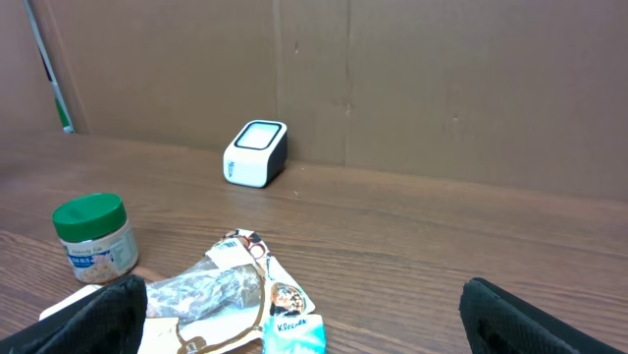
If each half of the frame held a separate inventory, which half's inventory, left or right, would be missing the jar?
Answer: Right
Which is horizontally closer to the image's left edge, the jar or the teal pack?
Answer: The jar
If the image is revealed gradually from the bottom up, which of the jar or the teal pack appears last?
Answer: The jar
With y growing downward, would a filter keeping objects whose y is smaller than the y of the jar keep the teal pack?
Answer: No
